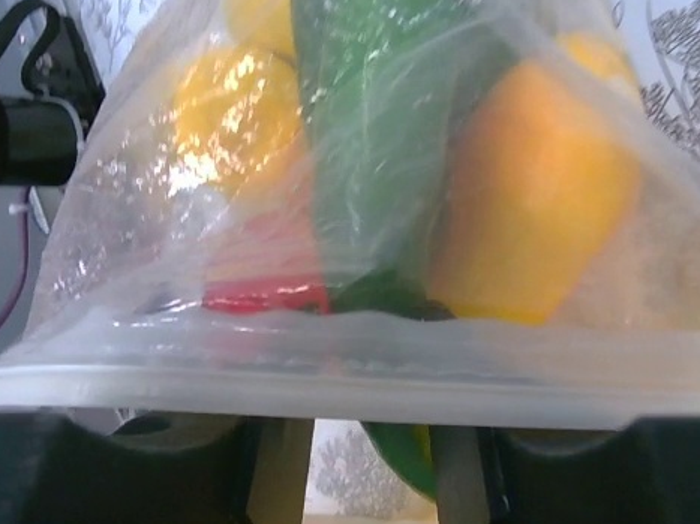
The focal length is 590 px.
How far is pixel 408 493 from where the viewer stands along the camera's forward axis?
0.285 meters

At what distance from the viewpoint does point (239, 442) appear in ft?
0.224

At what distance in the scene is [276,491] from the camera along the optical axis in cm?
8.5

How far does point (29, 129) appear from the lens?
39.1 centimetres

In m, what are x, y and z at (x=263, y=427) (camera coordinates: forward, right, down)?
(0.077, -0.011, 0.021)

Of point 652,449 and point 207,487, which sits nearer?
point 652,449

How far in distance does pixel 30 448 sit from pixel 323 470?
30.2cm

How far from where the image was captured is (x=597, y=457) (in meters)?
0.040

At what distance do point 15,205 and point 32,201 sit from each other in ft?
0.062

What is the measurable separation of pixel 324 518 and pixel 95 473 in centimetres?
30.5

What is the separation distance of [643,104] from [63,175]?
377mm

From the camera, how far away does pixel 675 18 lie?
0.642 ft

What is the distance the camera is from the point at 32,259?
50.8 cm

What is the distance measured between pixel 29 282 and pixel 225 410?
50.5 centimetres

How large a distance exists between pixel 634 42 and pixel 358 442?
220mm

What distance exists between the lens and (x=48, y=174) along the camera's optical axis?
16.21 inches

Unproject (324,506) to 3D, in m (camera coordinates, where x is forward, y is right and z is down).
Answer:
(0.320, -0.013, 0.131)

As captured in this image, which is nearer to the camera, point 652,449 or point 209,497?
point 652,449

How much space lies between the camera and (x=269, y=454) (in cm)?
7.9

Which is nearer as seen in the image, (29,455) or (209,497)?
(29,455)

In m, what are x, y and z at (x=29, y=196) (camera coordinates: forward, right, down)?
(0.500, -0.268, -0.055)
